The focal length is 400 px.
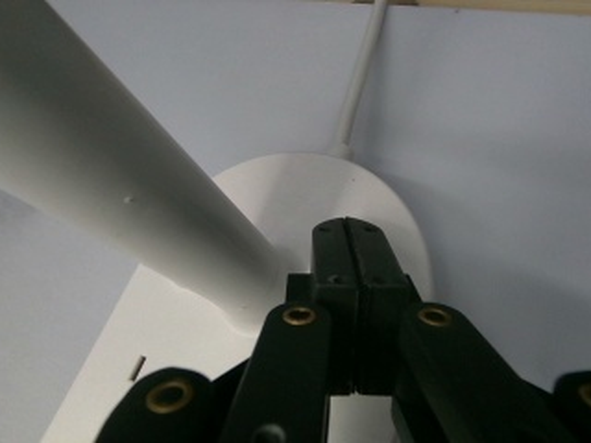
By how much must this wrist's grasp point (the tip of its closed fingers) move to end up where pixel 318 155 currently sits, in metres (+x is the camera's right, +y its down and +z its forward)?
(-0.003, -0.031, 0.026)

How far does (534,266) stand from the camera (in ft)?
0.416

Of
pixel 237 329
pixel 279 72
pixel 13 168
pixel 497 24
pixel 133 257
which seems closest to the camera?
pixel 13 168

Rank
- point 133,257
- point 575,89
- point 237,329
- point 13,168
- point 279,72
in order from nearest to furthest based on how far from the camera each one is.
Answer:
1. point 13,168
2. point 133,257
3. point 237,329
4. point 575,89
5. point 279,72

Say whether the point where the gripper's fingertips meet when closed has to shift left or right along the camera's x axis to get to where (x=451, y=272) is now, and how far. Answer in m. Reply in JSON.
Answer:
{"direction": "right", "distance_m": 0.042}

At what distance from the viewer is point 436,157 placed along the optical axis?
0.154 m

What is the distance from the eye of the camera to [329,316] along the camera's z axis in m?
0.069

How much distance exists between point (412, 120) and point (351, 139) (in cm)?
2.6

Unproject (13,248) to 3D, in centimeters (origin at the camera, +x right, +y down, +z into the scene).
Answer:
(-14.7, 1.4, 21.0)

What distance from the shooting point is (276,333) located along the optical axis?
66mm

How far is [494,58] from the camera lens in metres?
0.163

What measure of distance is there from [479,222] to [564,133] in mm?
45

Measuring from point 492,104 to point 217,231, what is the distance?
0.129 m

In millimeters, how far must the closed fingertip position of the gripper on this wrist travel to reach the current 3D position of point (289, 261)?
13

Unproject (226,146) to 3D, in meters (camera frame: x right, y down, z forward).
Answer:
(-0.033, -0.035, 0.190)

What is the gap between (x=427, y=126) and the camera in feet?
0.527

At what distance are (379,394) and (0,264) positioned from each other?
0.213 metres

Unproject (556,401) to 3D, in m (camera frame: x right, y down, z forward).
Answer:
(0.037, 0.025, 0.055)

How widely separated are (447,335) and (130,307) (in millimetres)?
107

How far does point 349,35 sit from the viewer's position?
7.67 inches

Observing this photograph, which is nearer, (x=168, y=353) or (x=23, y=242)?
(x=168, y=353)

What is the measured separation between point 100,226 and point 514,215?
0.128 m

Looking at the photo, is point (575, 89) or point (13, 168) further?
point (575, 89)

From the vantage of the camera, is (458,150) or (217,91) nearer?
(458,150)

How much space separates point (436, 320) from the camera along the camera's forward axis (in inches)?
2.74

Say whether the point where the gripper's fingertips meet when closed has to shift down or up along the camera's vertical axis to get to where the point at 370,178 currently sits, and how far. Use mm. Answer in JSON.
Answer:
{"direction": "up", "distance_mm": 23}

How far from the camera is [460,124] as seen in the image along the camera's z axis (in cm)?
15.6
